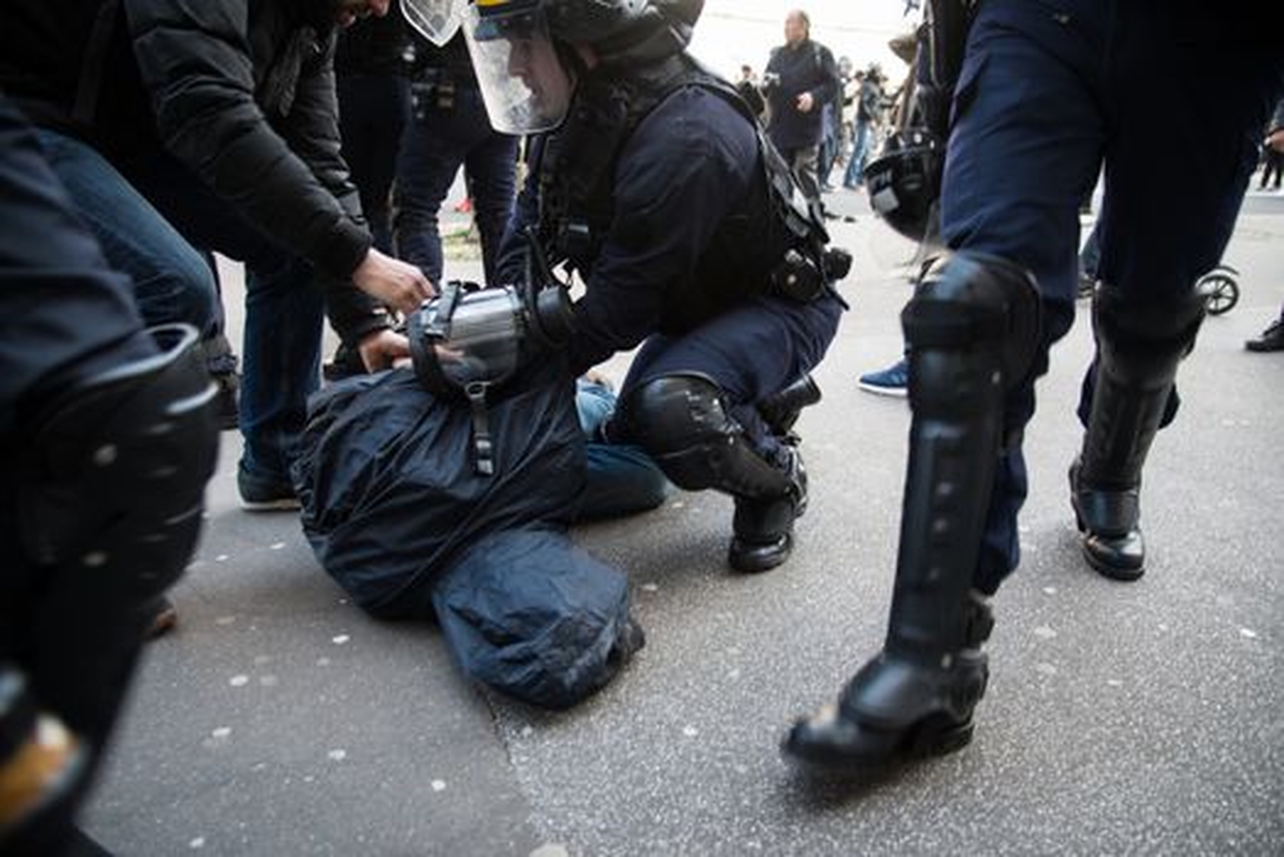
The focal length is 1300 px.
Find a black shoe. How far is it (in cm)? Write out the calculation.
Position in the image: (898, 716)
Edge pixels: (787, 755), (988, 679)
Span in pixels = √((988 - 787)² + (755 - 679)²) = 215 px
True span ≈ 27.4 cm
Distance from the camera = focal length · true span / span in pixels = 1300 · 27.4 / 215 = 165.7 cm
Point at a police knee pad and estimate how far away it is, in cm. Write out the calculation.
Position in the image: (123, 468)
Edge pixels: (79, 569), (185, 326)
Span in pixels = √((185 - 79)² + (569 - 326)²) = 265 px
True span ≈ 25.9 cm
Distance from the camera = focal length · true span / span in pixels = 1300 · 25.9 / 265 = 127.1 cm
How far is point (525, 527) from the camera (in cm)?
228.2
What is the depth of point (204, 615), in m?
2.353
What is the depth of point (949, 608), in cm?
164.9
